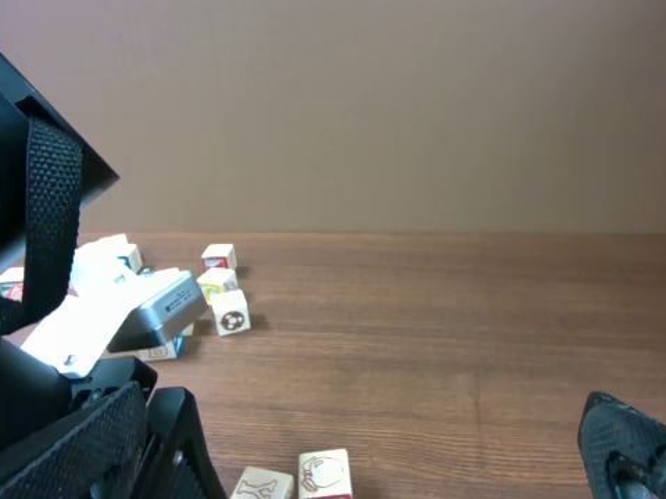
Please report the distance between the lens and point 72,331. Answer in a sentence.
The z-distance from the camera to point 72,331 is 0.205 m.
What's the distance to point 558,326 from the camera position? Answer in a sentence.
From where the picture was taken, point 558,326 is about 0.412 m away.
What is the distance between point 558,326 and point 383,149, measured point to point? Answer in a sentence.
Taking depth into account, point 558,326 and point 383,149 are 0.303 m apart.
